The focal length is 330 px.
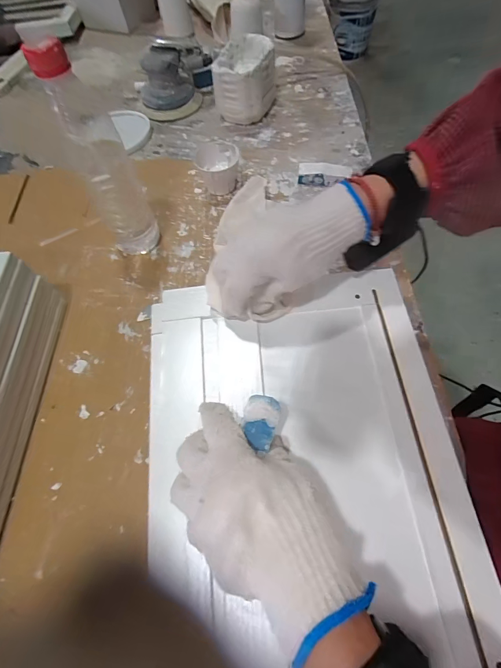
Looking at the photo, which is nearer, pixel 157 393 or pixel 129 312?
pixel 157 393

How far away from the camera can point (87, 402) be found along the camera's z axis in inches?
13.98

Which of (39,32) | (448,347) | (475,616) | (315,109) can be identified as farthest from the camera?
(448,347)

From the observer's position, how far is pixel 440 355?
3.875 ft

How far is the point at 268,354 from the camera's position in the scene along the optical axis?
0.305 metres

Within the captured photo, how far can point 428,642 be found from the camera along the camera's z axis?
0.205 m

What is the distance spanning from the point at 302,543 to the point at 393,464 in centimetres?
12.2

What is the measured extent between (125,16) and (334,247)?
90.2 cm

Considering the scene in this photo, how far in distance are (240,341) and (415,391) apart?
15.6 cm

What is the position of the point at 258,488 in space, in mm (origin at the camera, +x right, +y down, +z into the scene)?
(4, 87, 187)

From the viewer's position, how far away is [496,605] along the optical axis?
0.211 metres

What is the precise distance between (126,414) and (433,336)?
3.897 ft

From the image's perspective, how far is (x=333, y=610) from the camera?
0.144 metres

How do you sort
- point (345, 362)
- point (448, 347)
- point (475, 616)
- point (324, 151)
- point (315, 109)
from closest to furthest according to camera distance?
point (475, 616)
point (345, 362)
point (324, 151)
point (315, 109)
point (448, 347)

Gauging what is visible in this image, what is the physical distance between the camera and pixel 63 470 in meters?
0.324

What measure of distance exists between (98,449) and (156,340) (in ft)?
0.399

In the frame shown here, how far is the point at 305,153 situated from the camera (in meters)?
0.521

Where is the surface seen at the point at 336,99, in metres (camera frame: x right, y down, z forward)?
(0.153, -0.416, 0.592)

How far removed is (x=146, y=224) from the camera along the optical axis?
414 mm

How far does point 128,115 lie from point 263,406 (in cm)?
62.2

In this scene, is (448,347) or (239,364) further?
(448,347)

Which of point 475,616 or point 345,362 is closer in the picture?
point 475,616

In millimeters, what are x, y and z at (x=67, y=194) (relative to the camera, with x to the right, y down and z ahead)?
(-273, -208, 499)
